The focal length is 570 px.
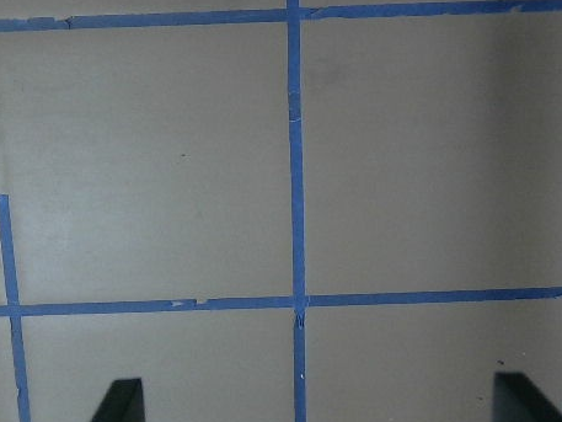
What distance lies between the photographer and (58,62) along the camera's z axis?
0.457m

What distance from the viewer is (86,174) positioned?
47.6 centimetres

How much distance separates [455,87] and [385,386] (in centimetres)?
26.7

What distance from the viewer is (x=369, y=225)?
489mm

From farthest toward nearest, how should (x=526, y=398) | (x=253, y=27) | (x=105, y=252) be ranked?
(x=105, y=252), (x=253, y=27), (x=526, y=398)

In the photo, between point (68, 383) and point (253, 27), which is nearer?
point (253, 27)

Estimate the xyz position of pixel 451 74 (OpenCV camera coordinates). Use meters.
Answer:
(0.140, -0.112, 0.465)

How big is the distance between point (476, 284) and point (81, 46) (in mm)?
387

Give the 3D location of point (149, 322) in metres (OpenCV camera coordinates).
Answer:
(-0.115, 0.098, 0.504)

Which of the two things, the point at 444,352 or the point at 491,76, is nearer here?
the point at 491,76

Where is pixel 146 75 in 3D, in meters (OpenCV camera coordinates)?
(-0.109, -0.110, 0.460)

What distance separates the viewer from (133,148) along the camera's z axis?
1.550 ft

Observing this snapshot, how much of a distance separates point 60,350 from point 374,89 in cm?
35.2

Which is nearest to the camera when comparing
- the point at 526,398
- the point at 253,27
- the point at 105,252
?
the point at 526,398

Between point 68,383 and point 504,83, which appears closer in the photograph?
point 504,83

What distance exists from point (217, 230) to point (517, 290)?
0.869 feet

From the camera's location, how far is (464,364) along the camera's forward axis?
516mm

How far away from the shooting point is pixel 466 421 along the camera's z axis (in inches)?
20.75

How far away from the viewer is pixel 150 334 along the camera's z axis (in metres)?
0.506

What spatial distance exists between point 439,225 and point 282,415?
21.9 centimetres

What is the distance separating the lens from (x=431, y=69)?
46.3 centimetres

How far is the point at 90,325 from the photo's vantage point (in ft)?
1.650

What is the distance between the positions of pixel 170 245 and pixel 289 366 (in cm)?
15.0
